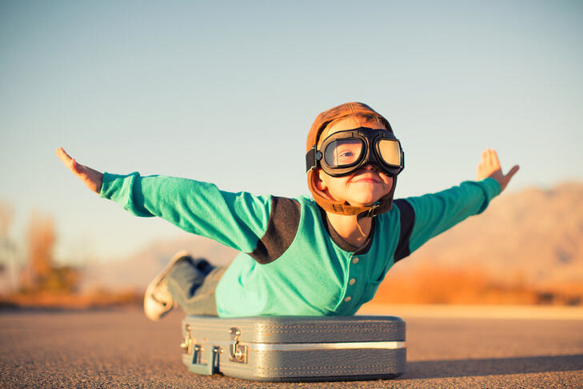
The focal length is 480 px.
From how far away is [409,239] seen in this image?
8.55 feet

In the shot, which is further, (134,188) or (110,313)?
(110,313)

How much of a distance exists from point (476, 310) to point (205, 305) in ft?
37.8

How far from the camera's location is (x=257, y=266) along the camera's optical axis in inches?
99.9

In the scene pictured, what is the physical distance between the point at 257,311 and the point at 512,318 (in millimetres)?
9342

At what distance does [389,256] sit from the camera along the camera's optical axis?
248cm

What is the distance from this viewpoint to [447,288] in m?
17.5

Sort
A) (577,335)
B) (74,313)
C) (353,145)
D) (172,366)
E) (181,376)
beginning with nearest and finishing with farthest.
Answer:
(353,145) < (181,376) < (172,366) < (577,335) < (74,313)

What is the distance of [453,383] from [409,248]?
0.70 meters

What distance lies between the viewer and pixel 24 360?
3125 mm

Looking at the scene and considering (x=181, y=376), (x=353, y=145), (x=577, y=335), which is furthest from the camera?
(x=577, y=335)

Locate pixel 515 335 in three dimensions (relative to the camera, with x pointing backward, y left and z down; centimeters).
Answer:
(-585, -270, 170)

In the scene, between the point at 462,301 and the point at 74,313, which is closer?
the point at 74,313

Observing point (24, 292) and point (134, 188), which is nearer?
point (134, 188)

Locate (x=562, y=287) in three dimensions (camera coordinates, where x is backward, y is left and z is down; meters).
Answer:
(-21.53, -12.06, 4.14)

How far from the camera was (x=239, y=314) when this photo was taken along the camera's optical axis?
104 inches

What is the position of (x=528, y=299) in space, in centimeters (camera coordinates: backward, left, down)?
(-1580, -772, 343)

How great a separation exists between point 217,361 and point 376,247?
3.30ft

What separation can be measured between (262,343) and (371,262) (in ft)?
2.14

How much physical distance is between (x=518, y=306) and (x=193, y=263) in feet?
43.9

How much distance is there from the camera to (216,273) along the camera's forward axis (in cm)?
332

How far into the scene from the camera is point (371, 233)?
7.76 ft

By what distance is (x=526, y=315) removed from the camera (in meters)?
10.9
